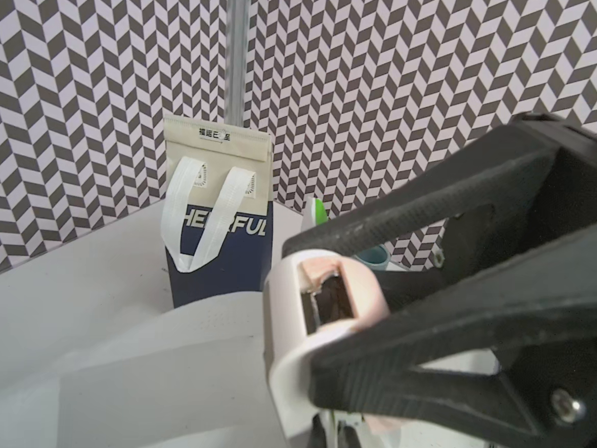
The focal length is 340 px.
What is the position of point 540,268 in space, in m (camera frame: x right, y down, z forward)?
(0.051, 0.009, 0.069)

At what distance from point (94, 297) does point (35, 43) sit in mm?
328

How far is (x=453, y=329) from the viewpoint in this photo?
0.070 meters

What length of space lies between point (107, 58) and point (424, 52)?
510 mm

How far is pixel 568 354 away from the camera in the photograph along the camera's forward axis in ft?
0.266

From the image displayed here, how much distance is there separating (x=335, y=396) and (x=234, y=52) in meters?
0.800

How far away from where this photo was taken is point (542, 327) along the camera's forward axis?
0.067m

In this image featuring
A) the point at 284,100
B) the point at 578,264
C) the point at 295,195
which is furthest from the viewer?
the point at 295,195

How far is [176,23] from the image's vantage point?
0.642 m

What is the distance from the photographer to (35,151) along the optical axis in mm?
527

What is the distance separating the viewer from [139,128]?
65.8cm

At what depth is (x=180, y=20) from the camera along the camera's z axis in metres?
0.647

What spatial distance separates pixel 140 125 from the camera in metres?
0.655

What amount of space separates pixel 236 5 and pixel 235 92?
0.161m

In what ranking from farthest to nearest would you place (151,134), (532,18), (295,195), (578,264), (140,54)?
(295,195)
(151,134)
(140,54)
(532,18)
(578,264)

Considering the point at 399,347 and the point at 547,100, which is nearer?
the point at 399,347

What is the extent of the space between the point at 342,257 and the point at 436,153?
2.005ft

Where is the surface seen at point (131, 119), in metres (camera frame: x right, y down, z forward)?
(-0.293, -0.172, 0.636)

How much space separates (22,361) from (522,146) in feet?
1.792

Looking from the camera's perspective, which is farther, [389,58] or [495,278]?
[389,58]

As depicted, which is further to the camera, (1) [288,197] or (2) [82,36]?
(1) [288,197]

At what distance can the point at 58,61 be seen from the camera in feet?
1.678

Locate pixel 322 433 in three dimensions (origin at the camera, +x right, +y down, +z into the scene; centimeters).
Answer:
(0.6, 5.1, 8.6)
